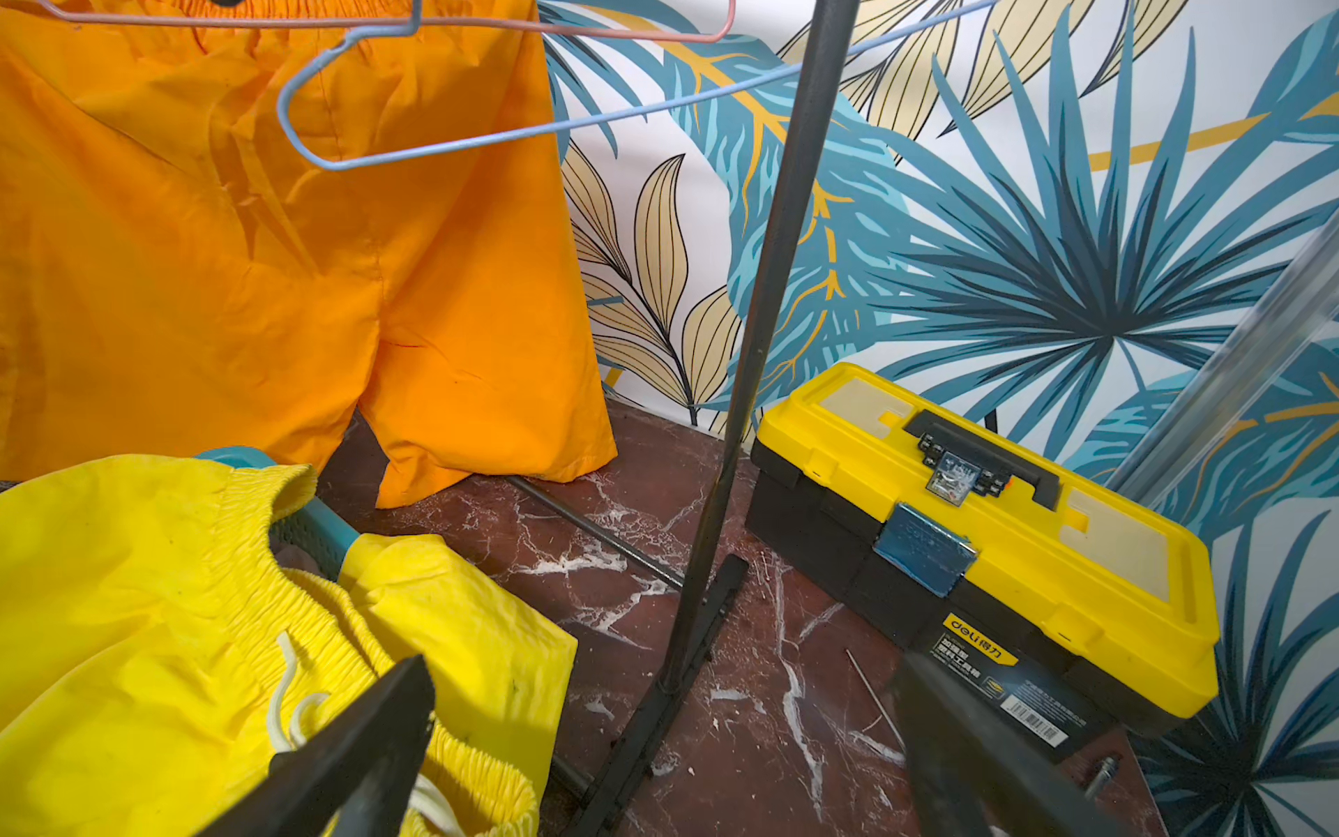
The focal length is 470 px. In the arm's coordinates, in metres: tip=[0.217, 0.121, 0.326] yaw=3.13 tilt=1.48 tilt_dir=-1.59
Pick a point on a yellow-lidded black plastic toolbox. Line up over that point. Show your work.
Yellow-lidded black plastic toolbox: pixel (978, 549)
Spot straight below the gripper: below the image
Gap right in the image ~ 0.279 m
Gap up in the image ~ 0.214 m
Image right, in the arm's axes = (cos(yaw), sin(yaw)) = (cos(3.13), sin(3.13)) = (-1.000, 0.012)
Image up, in the arm's axes = (-sin(yaw), cos(yaw)) = (-0.012, -1.000)
Move = gap right * image right + gap up * image up = 0.279 * (-1.000, 0.012) + 0.214 * (-0.012, -1.000) = (-0.282, -0.211) m
New position = tip + move = (0.217, 0.121) + (-0.282, -0.211) = (-0.065, -0.090) m
Distance to move = sqrt((-0.282)**2 + (-0.211)**2) = 0.352 m
Lined up already (within 0.02 m)? 0.352 >= 0.02, so no
